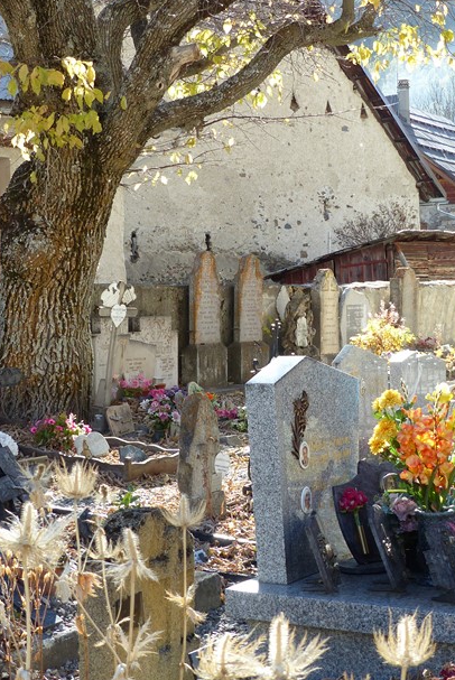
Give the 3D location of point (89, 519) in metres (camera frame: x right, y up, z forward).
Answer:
(-0.83, -1.08, 6.31)

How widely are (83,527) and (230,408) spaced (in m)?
5.85

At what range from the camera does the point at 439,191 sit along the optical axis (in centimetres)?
2381

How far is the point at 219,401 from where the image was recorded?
1296cm

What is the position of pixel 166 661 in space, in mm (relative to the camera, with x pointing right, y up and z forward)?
(-255, -1343, 4369)

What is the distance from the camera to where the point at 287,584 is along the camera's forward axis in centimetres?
506

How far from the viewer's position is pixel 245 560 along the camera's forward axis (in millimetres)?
6424

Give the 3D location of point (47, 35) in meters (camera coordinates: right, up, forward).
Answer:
(-1.61, 2.73, 9.36)

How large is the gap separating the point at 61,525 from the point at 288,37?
8.41 m

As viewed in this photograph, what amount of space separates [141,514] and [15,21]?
6030mm

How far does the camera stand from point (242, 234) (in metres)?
20.3

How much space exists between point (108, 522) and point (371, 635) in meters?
1.31

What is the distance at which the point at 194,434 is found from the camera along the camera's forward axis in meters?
7.65

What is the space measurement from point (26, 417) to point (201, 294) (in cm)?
479

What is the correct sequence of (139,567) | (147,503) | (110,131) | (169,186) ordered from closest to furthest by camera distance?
(139,567) < (147,503) < (110,131) < (169,186)

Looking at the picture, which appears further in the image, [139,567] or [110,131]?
[110,131]

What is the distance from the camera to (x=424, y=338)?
16190 millimetres

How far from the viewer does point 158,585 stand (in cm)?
432

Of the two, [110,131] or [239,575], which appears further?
[110,131]

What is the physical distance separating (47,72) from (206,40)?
12.6 ft

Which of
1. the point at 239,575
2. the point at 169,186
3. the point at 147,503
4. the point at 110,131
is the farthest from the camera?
the point at 169,186

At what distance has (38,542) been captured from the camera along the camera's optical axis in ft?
7.51

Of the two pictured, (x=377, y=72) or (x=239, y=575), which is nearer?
(x=239, y=575)
